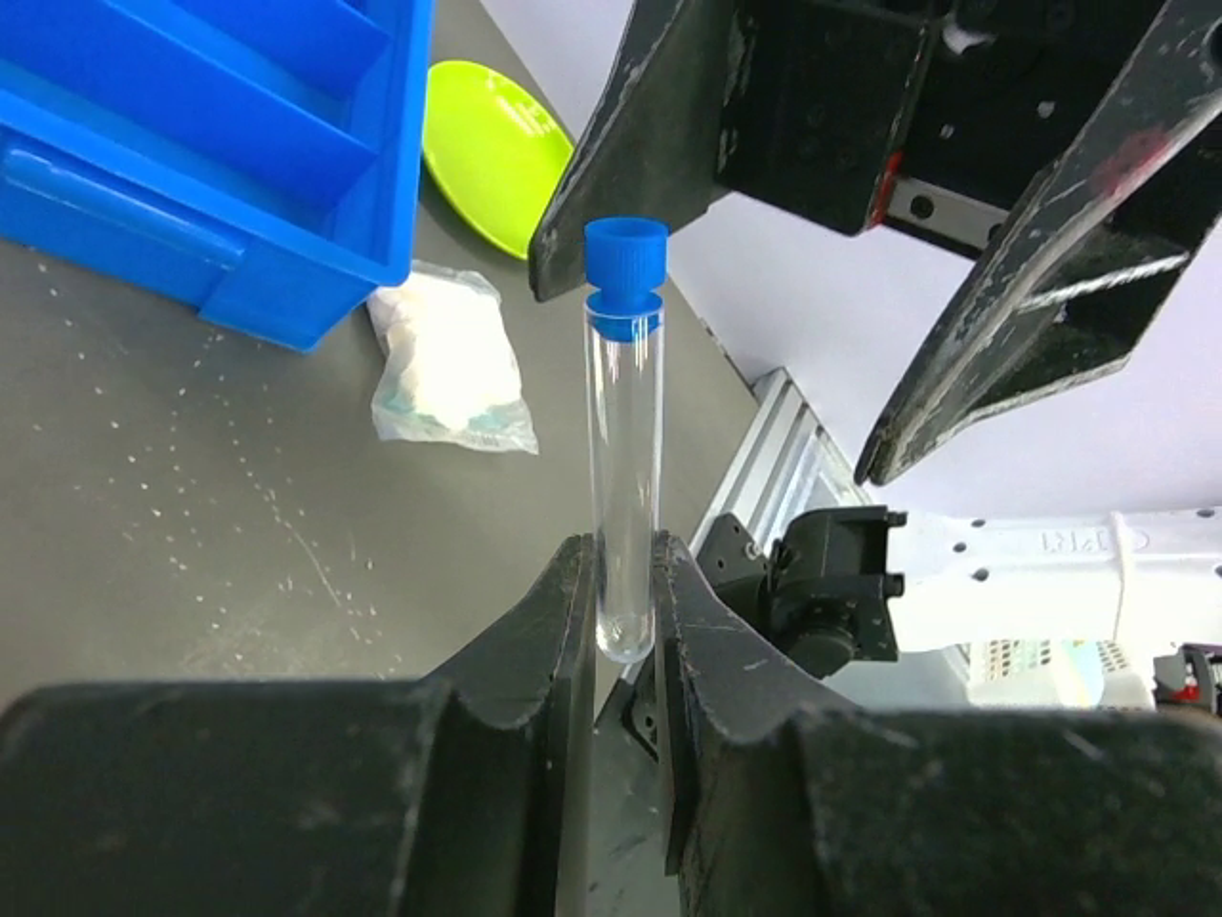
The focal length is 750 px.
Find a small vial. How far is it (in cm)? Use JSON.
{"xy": [625, 249], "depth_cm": 10.7}
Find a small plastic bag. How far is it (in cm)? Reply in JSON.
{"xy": [451, 381], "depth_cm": 40.1}
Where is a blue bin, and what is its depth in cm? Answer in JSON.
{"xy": [210, 151], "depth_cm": 35.5}
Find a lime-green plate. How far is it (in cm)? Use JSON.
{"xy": [499, 153], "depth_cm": 51.6}
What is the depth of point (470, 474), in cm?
42.0
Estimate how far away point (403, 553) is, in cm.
37.4
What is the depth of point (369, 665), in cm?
34.2
